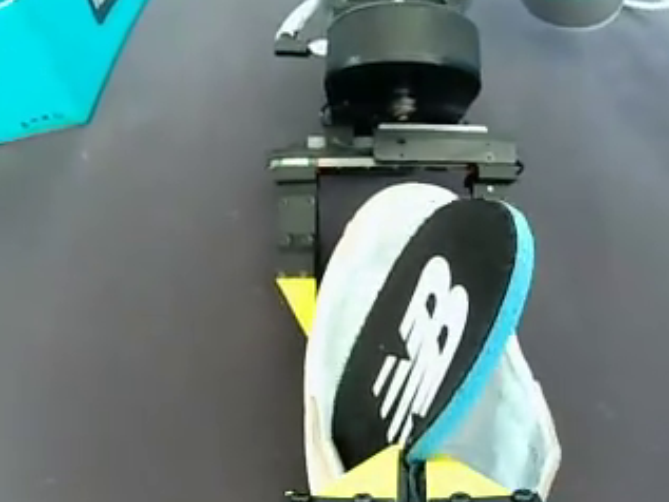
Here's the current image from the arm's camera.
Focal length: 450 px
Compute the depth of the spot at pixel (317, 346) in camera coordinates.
Approx. 6.4 in
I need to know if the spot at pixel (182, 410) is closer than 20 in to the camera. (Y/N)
Y
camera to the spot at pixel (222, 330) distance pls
Approx. 10.2 in
